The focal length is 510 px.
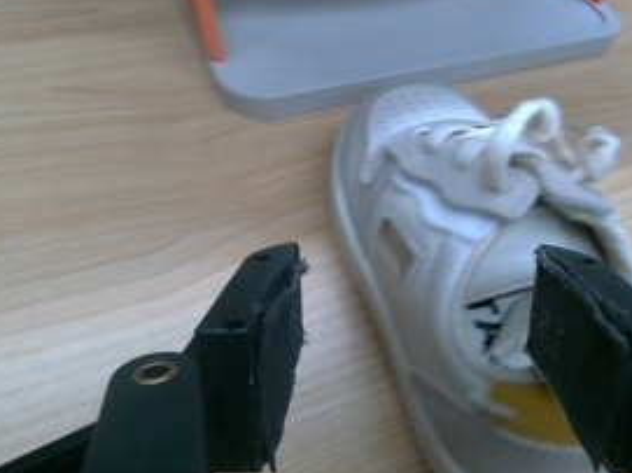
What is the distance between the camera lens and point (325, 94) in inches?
9.26

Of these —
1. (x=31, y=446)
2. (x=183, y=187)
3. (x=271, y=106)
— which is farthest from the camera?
(x=271, y=106)

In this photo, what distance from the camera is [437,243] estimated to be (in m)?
0.136

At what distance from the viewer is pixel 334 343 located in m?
0.173

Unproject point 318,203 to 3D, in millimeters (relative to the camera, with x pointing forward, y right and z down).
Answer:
(208, 2, -13)

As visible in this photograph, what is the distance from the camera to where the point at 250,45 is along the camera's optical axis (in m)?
0.253

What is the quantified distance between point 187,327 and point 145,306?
17 mm

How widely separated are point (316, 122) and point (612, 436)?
19.0 cm

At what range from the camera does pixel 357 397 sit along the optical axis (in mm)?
163

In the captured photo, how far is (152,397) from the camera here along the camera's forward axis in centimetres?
6.5

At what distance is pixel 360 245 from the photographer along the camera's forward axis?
176mm

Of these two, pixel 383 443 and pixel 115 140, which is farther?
pixel 115 140

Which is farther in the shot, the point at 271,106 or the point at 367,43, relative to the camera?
the point at 367,43

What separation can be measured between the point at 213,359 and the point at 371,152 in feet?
0.396

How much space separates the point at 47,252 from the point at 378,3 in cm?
21.0

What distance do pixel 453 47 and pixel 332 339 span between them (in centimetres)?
17.6

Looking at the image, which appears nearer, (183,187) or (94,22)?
(183,187)

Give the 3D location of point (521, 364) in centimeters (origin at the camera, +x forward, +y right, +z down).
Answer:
(11.2, 4.7, 3.0)

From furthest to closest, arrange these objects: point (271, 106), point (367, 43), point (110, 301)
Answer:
point (367, 43) → point (271, 106) → point (110, 301)

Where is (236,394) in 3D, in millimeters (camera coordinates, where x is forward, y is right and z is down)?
(75, -11, 23)

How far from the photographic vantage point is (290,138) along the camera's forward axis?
0.749 ft

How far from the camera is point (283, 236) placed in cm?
19.8

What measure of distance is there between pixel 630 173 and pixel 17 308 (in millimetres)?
261
